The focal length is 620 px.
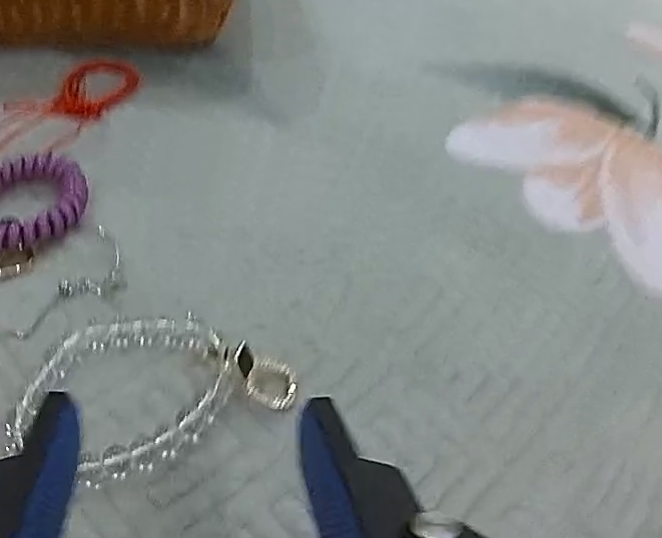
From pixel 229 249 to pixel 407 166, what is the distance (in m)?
0.096

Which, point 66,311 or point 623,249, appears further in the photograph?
point 623,249

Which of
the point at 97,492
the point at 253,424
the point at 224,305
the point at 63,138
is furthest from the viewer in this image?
the point at 63,138

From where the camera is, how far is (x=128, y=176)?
23.5 centimetres

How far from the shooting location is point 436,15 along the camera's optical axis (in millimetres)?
425

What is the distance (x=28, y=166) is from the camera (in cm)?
22.0

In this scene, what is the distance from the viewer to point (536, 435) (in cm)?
18.1

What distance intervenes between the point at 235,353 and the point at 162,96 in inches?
6.23

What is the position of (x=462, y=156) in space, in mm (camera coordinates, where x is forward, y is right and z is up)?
(283, 63, 52)

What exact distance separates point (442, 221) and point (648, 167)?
160 mm

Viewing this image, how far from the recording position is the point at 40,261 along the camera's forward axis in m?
0.195

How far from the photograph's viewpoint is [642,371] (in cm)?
20.7

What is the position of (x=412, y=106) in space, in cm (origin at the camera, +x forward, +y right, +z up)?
(31.1, 4.4, 8.3)

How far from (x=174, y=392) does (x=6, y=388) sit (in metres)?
0.050

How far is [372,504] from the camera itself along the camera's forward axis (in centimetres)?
8.9

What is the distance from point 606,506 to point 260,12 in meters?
0.346

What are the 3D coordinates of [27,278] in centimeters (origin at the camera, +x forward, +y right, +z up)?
(18.9, -10.1, -0.3)

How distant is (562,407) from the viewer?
189mm

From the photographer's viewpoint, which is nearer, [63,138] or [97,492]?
[97,492]

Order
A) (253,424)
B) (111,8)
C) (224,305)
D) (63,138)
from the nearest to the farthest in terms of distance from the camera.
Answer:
1. (253,424)
2. (224,305)
3. (63,138)
4. (111,8)

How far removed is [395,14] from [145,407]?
13.65 inches

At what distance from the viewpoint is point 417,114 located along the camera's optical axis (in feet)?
1.003
